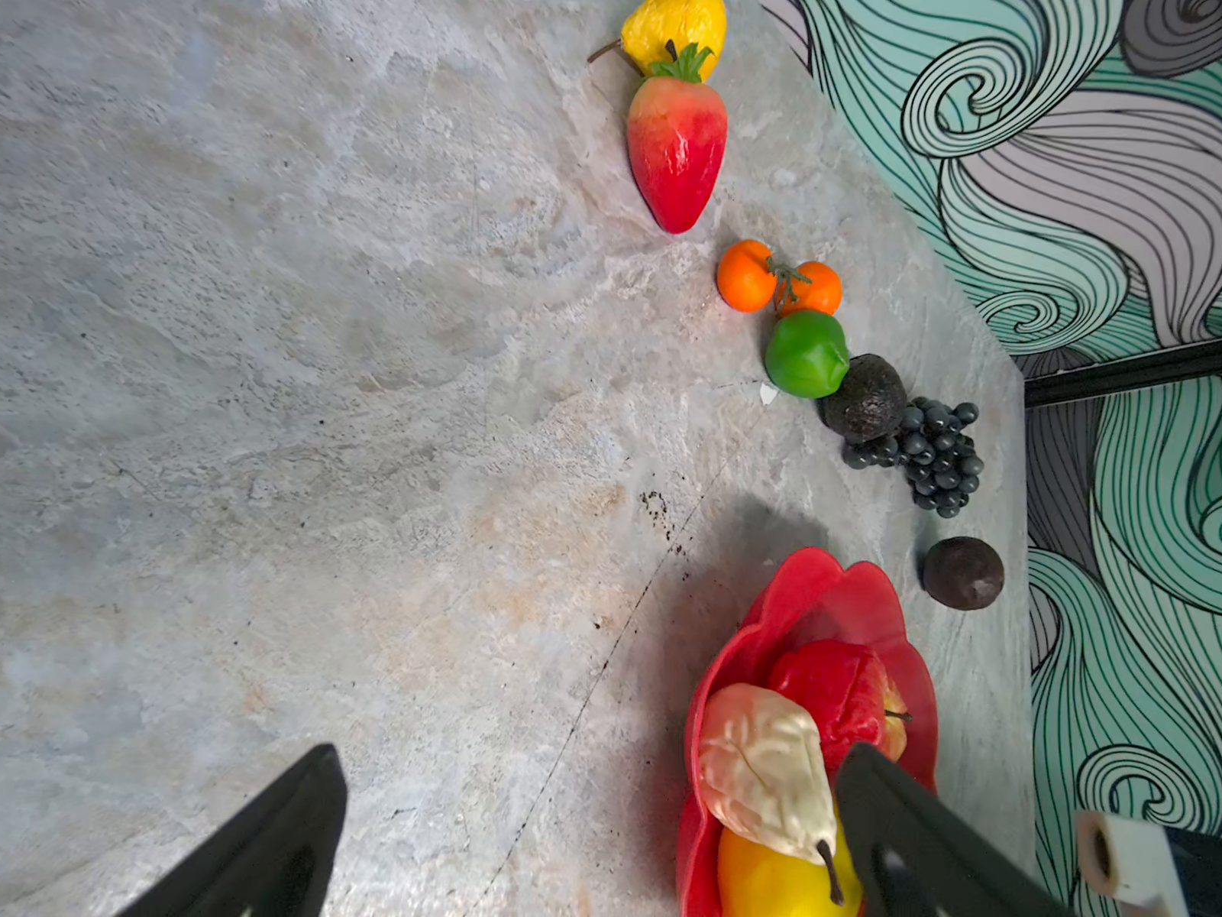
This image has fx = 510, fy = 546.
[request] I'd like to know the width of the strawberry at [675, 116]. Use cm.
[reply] 5.6 cm
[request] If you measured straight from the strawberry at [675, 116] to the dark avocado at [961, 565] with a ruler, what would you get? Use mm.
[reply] 412 mm
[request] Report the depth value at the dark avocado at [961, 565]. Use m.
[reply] 0.446 m
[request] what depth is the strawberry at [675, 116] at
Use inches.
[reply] 11.0 in
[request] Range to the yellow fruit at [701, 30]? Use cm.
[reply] 29.1 cm
